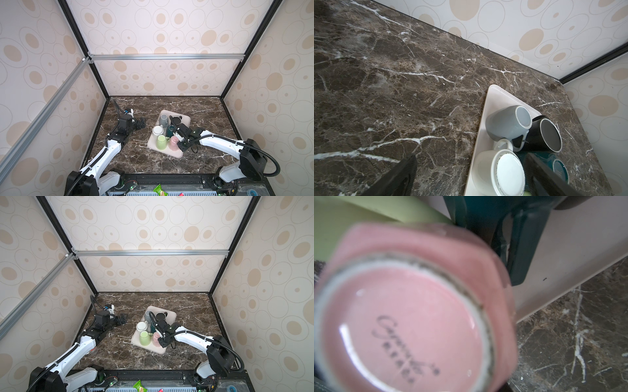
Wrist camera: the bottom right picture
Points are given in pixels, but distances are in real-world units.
distance the spot at pixel <541, 337> to the spot at pixel <553, 246> ... 11.1 centimeters.
the spot at pixel <589, 290> to the spot at pixel <581, 210> dist ... 8.8 centimeters.
real distance the spot at pixel <519, 305> to the spot at pixel <567, 372> ... 13.0 centimeters.
estimated depth of the spot at pixel <519, 305> ... 14.1 centimeters.
the spot at pixel <583, 280> depth estimate ... 13.3 centimeters.
